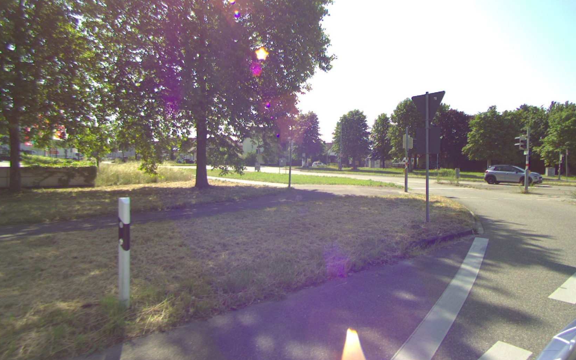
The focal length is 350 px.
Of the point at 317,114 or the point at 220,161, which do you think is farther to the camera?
the point at 317,114

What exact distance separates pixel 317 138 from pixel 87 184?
51088mm

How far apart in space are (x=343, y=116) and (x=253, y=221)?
186 ft

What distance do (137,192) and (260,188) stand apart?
654 cm

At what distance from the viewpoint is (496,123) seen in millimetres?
49191

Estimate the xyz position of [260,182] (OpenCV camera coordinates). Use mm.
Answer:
(-2021, 192, 25489)

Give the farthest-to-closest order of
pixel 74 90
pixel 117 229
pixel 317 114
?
pixel 317 114 > pixel 74 90 > pixel 117 229

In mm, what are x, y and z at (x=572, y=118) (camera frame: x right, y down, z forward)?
(40455, -8452, 49038)

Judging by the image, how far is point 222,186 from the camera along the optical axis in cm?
2153

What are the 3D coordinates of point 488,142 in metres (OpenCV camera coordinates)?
(29.36, -5.24, 50.65)

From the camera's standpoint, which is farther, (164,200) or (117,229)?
(164,200)

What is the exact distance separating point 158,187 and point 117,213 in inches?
463

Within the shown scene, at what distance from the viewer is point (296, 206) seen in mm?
11560

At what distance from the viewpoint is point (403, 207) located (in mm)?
11212

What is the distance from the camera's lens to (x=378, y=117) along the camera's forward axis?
7451 cm

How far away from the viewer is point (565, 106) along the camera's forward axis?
58.3 metres

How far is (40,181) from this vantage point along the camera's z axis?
20347 millimetres

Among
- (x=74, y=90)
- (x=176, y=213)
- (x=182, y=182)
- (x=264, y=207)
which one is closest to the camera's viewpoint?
(x=176, y=213)

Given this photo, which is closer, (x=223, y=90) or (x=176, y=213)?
(x=176, y=213)

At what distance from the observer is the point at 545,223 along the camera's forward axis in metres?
8.97

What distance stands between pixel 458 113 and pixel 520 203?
61408mm

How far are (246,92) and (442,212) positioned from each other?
1139 cm

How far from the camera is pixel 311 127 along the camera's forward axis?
6967 centimetres
